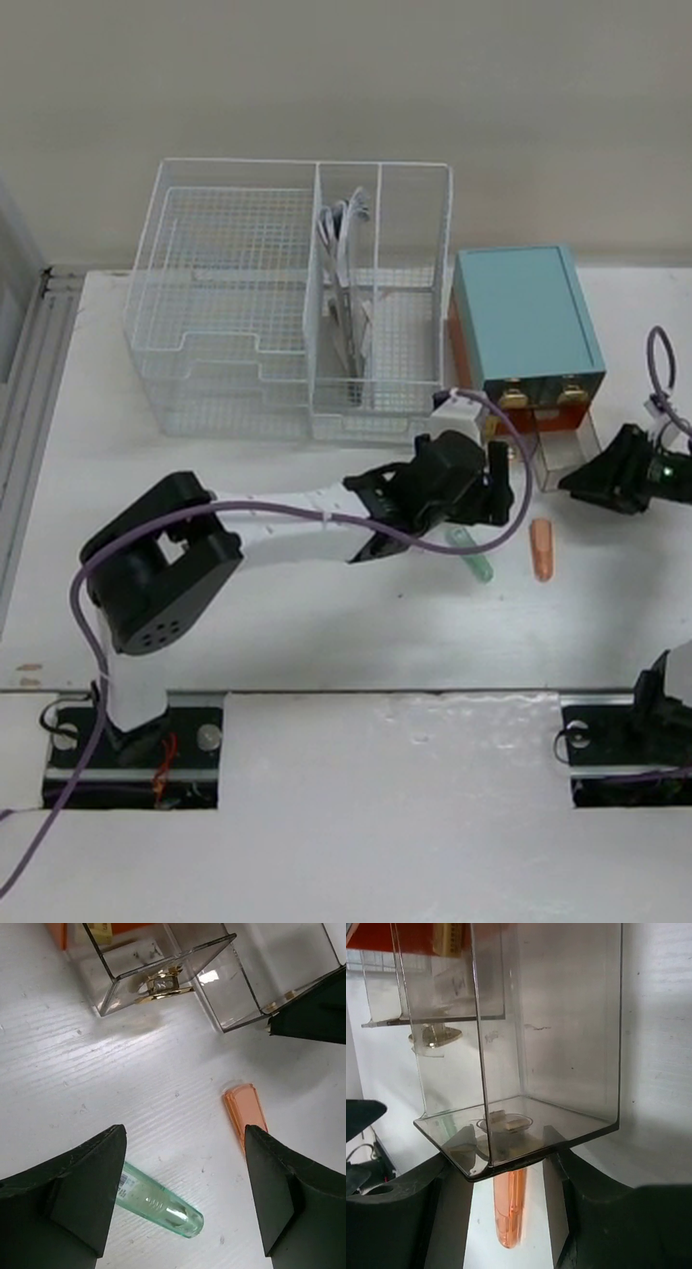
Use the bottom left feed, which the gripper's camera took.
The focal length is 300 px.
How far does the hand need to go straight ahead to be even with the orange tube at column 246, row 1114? That'd be 60 mm.
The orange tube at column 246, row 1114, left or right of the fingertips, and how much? That's 48 mm to the right.
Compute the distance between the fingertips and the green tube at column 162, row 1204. 87 mm away.
